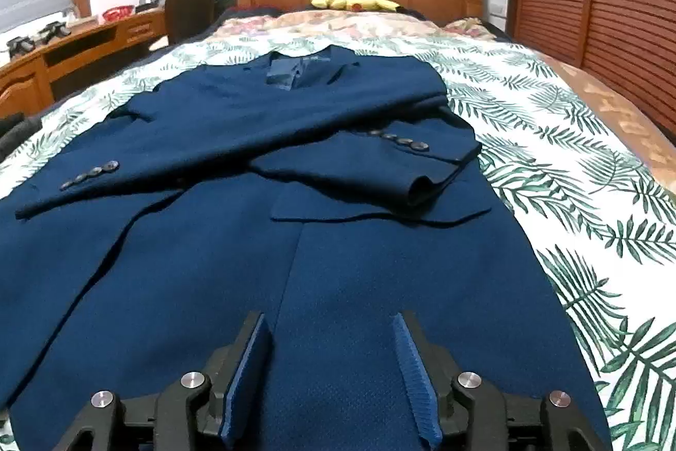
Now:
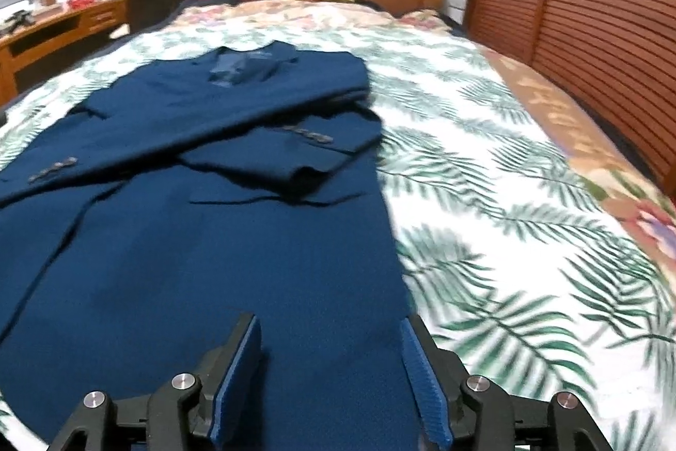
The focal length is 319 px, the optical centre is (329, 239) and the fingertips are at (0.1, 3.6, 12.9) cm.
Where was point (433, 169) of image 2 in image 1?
[534, 182]
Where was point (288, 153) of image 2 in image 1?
[387, 161]
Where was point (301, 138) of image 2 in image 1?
[395, 144]
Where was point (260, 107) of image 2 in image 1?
[334, 110]
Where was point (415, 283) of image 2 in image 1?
[572, 321]
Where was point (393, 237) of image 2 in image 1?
[539, 265]
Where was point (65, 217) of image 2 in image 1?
[107, 231]
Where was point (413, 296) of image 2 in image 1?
[575, 338]
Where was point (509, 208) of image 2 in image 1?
[614, 225]
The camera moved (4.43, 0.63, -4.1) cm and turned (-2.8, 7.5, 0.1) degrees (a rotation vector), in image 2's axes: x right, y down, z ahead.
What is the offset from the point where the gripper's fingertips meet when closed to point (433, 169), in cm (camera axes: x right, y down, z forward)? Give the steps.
In image 1: (534, 182)
Lens distortion: too large to triangulate
Depth ~ 27.5 cm
Right of the camera ~ 9.4 cm
Down from the camera ~ -6.4 cm
From the fingertips = (right, down, depth) - fingertips = (9.4, -6.4, 27.5) - (0.1, 3.6, 12.9) = (9.3, -10.0, 14.6) cm
Between the fingers? no
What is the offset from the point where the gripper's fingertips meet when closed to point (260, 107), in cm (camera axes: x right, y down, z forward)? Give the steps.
In image 1: (334, 110)
Lens distortion: too large to triangulate
Depth ~ 29.8 cm
Right of the camera ~ -7.1 cm
Down from the camera ~ -13.4 cm
From the fingertips = (right, down, depth) - fingertips = (-7.1, -13.4, 29.8) - (0.1, 3.6, 12.9) = (-7.2, -17.0, 16.9) cm
Between the fingers? no
